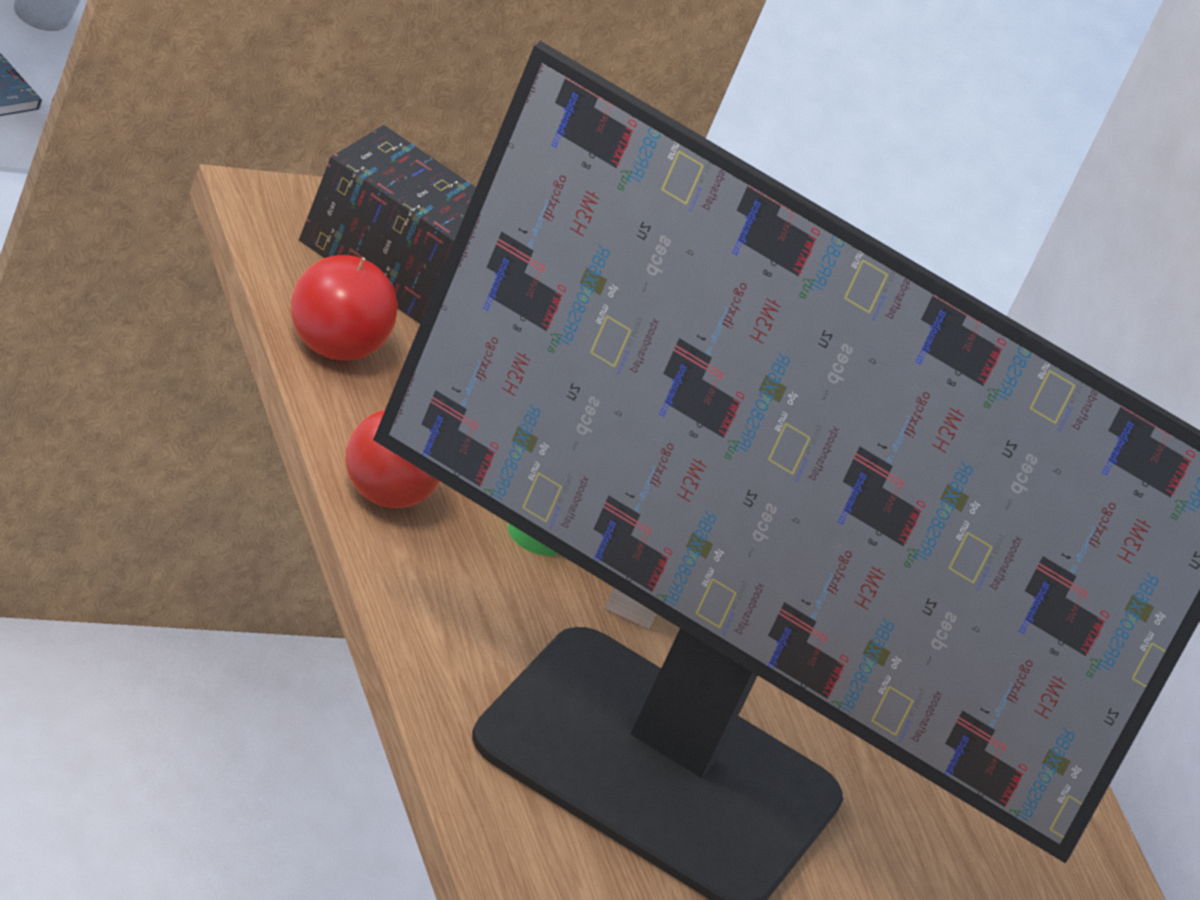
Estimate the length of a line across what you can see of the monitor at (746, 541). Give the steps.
Real span ≈ 52.2 cm
Edge pixels: (412, 344), (1121, 763)
Span in the image = sqrt((1121 - 412)^2 + (763 - 344)^2) = 824 px
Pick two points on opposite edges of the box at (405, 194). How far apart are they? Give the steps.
Real span ≈ 8.8 cm
Edge pixels: (363, 257), (431, 157)
Span in the image = sqrt((431 - 363)^2 + (257 - 157)^2) = 121 px
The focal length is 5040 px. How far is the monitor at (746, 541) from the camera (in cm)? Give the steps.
Distance = focal length * real span / span in the image = 5040 * 52.2 / 824 = 319.3 cm
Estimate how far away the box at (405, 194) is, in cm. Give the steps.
Distance = focal length * real span / span in the image = 5040 * 8.8 / 121 = 366.5 cm
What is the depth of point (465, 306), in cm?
318.5
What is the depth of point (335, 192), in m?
3.570
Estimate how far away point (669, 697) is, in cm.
326.2
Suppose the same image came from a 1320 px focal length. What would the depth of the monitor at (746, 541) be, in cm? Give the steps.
Distance = focal length * real span / span in the image = 1320 * 52.2 / 824 = 83.6 cm
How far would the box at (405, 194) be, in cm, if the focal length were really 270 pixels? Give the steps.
Distance = focal length * real span / span in the image = 270 * 8.8 / 121 = 19.6 cm
